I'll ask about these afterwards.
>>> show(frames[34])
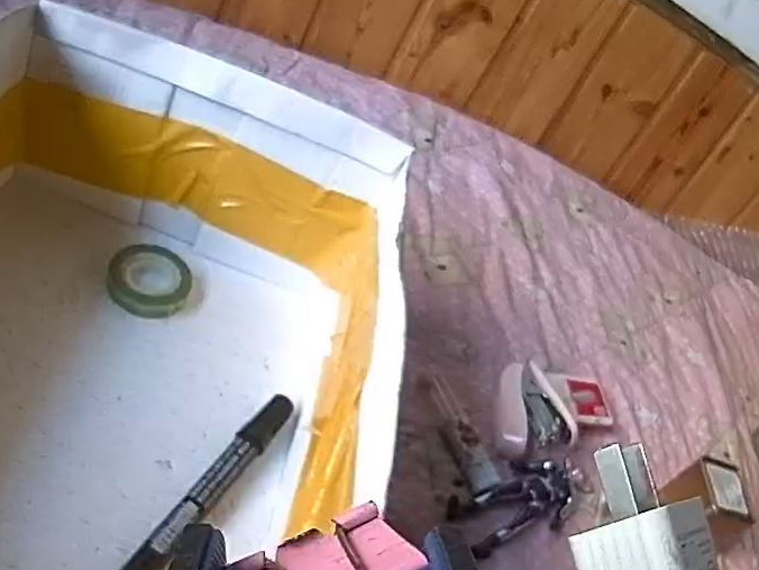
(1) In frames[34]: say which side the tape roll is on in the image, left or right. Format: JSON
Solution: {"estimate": "left"}
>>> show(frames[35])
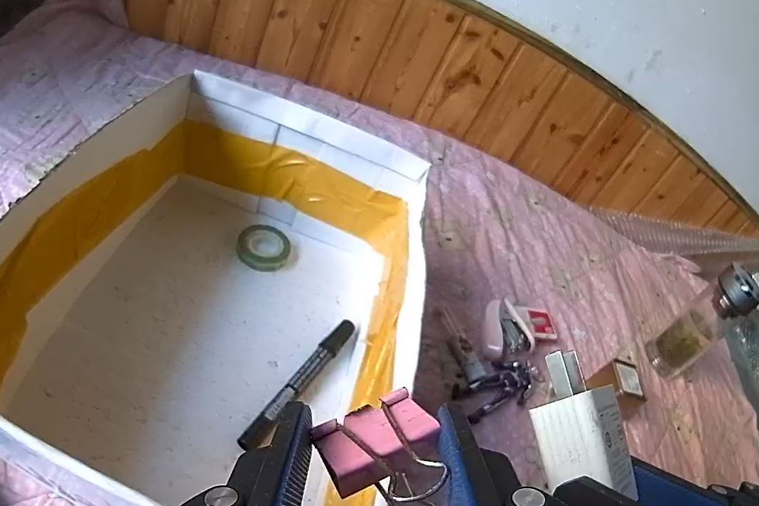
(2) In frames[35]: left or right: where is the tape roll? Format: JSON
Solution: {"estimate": "left"}
